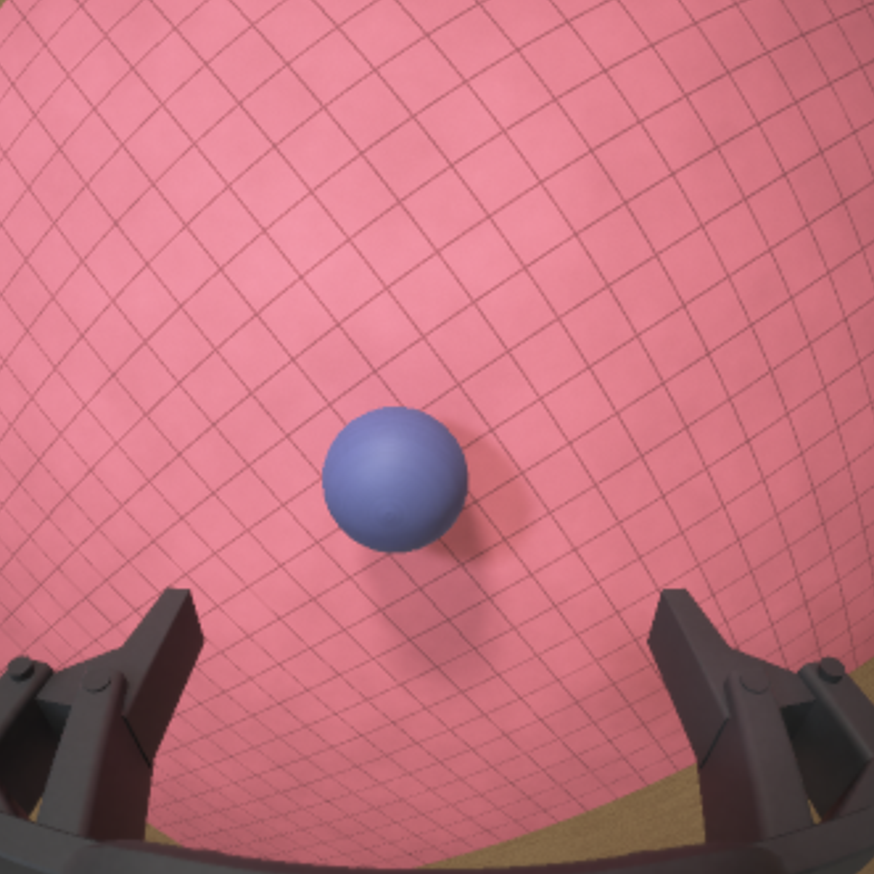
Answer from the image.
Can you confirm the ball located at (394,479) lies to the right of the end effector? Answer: No.
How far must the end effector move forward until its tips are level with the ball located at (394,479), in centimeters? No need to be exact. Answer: About 10 centimeters.
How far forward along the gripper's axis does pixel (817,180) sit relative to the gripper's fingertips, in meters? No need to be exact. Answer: About 0.15 meters.
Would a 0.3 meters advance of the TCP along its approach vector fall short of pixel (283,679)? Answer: No.
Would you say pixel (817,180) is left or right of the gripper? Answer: Right.
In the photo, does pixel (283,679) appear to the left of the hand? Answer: Yes.
